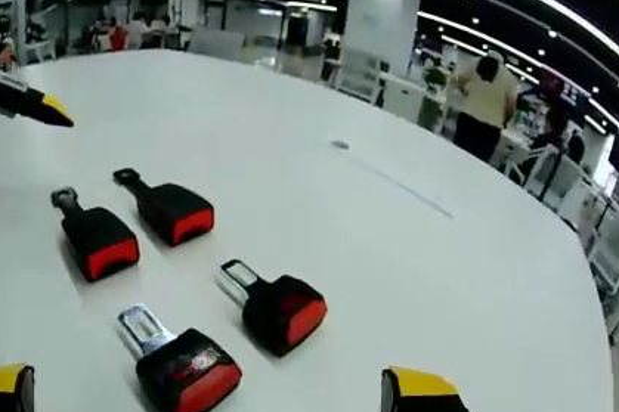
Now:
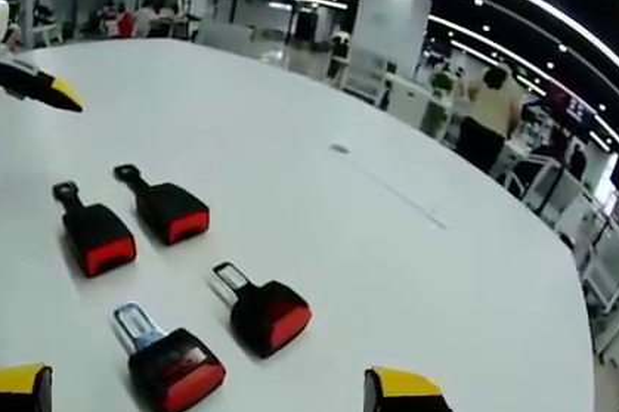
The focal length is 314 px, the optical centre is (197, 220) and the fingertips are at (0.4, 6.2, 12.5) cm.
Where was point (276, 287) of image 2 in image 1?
[289, 281]
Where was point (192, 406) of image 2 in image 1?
out of view
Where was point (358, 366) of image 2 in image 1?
[377, 363]
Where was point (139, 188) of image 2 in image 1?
[140, 190]
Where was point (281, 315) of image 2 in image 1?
[296, 310]
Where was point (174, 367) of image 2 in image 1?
[186, 370]
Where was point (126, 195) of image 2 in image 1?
[127, 198]
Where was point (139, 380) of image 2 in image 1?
[149, 386]
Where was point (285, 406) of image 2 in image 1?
[305, 405]
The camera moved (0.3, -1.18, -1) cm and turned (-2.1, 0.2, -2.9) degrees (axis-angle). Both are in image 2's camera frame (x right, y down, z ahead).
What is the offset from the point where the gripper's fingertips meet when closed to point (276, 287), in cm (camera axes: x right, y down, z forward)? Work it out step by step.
Same point in image 1: (289, 281)
Lens distortion: small
Without the rotation = (289, 281) rotated by (2.1, -0.2, 2.9) degrees = (284, 274)
Parallax in y = 274 - 287 = -13 px
Pixels from centre = 274 - 220 = 54 px
Depth = (focal length × move down - pixels from centre × move ahead) / parallax = (314 × (-1.18) - 54 × (-1)) / (-13) = (-370.52 - (-54)) / (-13) = -316.52 / (-13) = 24.3 cm
Right of the camera ≈ 6.4 cm
Down from the camera ≈ 5.4 cm
Offset = (right, down, depth) - fingertips = (6.4, 5.4, 24.3) - (0.4, 6.2, 12.5) = (6.0, -0.8, 11.8) cm
Between the fingers? no
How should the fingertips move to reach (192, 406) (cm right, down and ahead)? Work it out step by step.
Same point in image 1: out of view, so can't triangulate
Depth by eye ≈ 18.3 cm
Right of the camera ≈ -0.3 cm
Down from the camera ≈ 12.5 cm
Offset = (right, down, depth) - fingertips = (-0.3, 12.5, 18.3) - (0.4, 6.2, 12.5) = (-0.7, 6.3, 5.8) cm
Between the fingers? no
